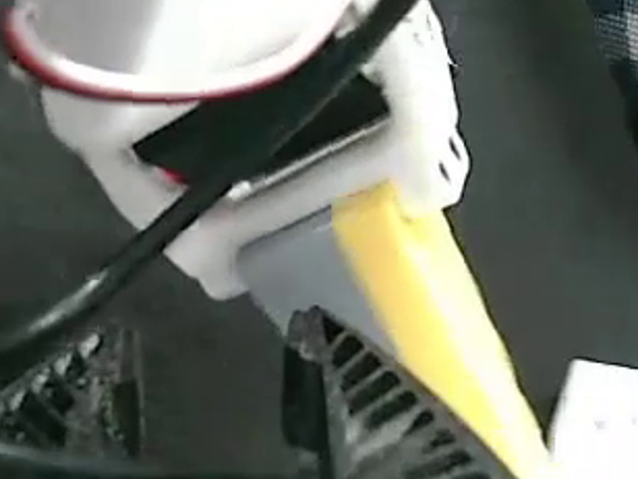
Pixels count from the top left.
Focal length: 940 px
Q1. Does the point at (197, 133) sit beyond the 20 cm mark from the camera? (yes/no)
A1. no

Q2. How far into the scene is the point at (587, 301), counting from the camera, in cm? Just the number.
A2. 41.2

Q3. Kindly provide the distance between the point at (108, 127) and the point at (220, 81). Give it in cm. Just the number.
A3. 2.2

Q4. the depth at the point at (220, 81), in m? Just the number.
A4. 0.125

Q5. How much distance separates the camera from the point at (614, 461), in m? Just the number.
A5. 0.341

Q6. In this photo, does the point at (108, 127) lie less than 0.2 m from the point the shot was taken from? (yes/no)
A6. yes

